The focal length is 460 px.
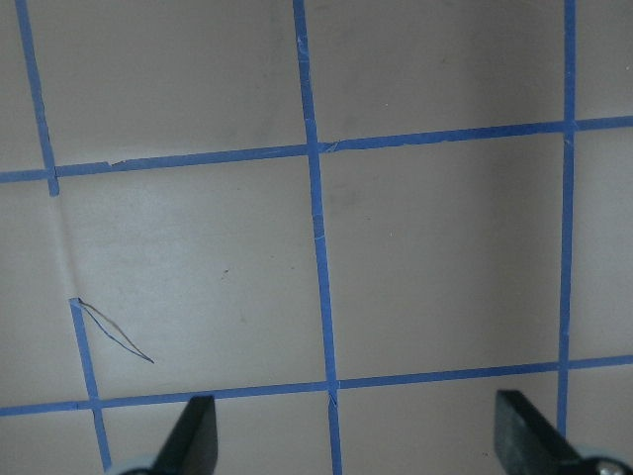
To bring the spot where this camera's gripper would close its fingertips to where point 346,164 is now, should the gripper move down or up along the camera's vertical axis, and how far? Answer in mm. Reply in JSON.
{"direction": "up", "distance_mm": 126}

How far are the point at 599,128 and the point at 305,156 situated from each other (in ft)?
0.904

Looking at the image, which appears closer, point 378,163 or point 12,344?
point 378,163

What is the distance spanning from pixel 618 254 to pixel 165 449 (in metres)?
0.475

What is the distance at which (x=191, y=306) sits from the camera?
1.503 feet

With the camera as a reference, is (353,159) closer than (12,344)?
Yes

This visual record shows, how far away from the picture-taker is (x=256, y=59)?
41.3 centimetres

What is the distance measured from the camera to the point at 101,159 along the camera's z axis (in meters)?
0.429

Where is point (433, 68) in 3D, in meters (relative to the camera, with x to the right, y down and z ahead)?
(0.104, -0.152, 0.415)

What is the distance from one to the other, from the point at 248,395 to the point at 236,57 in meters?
0.332

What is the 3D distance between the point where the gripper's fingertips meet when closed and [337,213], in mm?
292

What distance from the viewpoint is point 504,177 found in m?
0.435

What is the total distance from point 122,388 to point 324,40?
39.7 centimetres

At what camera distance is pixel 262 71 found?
415 mm

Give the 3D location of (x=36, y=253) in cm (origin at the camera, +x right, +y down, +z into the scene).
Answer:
(-27.5, 1.6, 44.7)

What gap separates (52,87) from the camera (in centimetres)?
41.6

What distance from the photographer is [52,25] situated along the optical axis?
1.332 ft

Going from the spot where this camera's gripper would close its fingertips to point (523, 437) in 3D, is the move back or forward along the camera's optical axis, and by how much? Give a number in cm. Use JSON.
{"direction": "back", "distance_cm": 3.6}

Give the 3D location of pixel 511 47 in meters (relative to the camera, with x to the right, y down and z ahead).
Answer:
(0.173, -0.171, 0.412)

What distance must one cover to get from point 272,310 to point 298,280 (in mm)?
40

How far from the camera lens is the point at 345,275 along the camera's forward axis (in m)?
0.453

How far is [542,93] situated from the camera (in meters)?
0.420

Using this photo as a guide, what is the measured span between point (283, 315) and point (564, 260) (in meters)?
0.282

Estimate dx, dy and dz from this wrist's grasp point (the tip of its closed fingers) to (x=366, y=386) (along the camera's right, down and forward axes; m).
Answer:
(0.038, 0.096, 0.316)

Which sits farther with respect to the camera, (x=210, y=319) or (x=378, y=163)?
(x=210, y=319)
